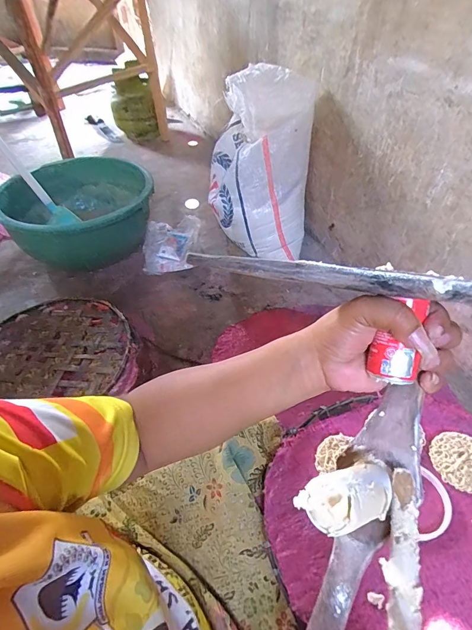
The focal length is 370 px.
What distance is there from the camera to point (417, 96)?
71.0cm

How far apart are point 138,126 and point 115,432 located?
182.4 centimetres

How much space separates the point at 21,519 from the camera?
218mm

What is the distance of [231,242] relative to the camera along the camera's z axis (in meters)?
1.151

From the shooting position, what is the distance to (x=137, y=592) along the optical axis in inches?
10.98

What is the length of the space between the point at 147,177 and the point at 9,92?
147.8cm

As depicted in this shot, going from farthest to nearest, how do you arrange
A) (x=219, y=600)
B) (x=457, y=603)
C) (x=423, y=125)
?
(x=423, y=125) > (x=219, y=600) > (x=457, y=603)

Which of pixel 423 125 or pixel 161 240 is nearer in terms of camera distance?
pixel 423 125

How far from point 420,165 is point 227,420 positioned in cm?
70.0

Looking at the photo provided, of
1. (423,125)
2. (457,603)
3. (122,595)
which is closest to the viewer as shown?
(122,595)

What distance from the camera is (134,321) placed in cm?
97.2

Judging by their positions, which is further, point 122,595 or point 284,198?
point 284,198

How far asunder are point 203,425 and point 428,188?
2.279 ft

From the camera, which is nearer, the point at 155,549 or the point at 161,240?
the point at 155,549

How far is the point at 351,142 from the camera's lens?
36.07 inches

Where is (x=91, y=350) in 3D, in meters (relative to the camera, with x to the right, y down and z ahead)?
(-0.303, 0.075, 0.766)

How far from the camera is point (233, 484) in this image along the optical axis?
0.460m

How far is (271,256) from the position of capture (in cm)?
110.1

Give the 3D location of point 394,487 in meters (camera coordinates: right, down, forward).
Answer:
(0.112, 0.122, 0.259)

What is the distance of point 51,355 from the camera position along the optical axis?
76.6 cm

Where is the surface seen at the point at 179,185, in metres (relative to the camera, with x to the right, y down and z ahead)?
(-0.218, -0.498, 1.411)

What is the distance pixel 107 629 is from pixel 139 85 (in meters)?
1.884

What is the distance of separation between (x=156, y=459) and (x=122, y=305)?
701 mm
